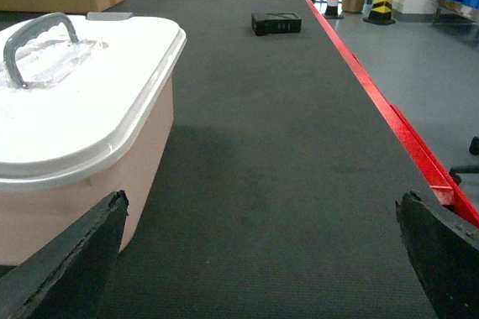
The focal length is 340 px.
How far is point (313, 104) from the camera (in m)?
0.621
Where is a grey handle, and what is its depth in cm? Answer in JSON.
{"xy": [30, 31], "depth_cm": 32.5}
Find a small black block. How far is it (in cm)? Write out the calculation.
Location: (275, 22)
Edges: (251, 24), (301, 24)
Apparent span = 301 − 251 = 50 px
True span ≈ 14.9 cm
Distance = focal length × true span ÷ apparent span = 340 × 14.9 ÷ 50 = 101.3 cm
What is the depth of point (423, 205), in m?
0.087
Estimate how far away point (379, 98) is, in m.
0.641
